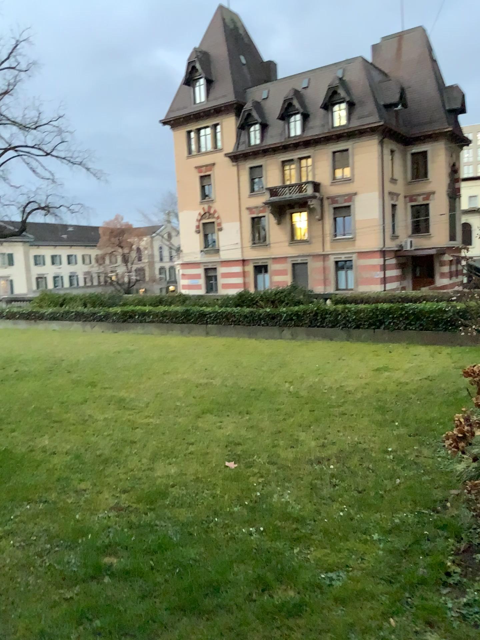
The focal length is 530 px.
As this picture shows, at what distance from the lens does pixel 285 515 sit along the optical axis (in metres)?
3.24

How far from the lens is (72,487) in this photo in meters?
3.89

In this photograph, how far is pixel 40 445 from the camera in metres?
4.87

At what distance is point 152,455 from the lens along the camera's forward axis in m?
4.45

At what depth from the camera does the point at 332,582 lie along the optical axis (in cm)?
250

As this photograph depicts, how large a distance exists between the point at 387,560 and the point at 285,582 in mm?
533

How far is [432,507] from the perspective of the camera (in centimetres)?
317

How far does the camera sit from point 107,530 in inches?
126

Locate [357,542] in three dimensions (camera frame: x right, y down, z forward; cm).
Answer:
(63, 122, 283)

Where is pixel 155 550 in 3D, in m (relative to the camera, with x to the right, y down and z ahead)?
(-0.46, 1.30, 2.93)

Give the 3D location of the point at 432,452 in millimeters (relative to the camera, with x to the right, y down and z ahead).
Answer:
(1470, 1059, 4043)

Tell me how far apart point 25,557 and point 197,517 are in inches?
39.1

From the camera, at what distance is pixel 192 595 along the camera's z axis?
2.50 meters

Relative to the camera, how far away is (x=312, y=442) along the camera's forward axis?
449 cm
